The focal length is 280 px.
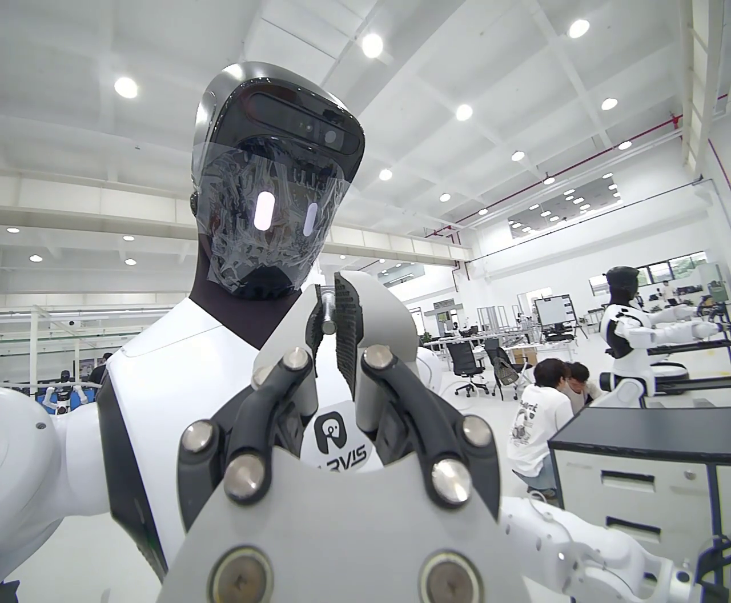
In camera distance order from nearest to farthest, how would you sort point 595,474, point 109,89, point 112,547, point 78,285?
point 595,474 → point 112,547 → point 109,89 → point 78,285

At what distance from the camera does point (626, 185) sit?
160.87 inches

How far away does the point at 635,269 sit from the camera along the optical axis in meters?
1.275

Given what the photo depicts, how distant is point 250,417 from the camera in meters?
0.069

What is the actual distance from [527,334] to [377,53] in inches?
163.17

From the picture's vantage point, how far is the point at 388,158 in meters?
4.466

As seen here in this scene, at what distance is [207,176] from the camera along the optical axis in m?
0.243

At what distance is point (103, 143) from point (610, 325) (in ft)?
17.826

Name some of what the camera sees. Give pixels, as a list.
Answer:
- grey pin [329,325]

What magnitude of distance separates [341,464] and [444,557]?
0.700 feet

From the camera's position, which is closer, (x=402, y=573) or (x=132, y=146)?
(x=402, y=573)

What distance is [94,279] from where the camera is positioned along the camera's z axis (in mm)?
5183

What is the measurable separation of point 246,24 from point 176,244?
12.194ft

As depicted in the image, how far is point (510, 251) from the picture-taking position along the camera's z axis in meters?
6.004

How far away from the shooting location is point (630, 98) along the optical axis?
3.564m

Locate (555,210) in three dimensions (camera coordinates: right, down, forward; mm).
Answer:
(4120, -1590, 5315)

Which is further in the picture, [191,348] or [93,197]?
[93,197]

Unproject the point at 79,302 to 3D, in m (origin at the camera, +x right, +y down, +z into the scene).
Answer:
(-5.214, 0.272, 5.047)
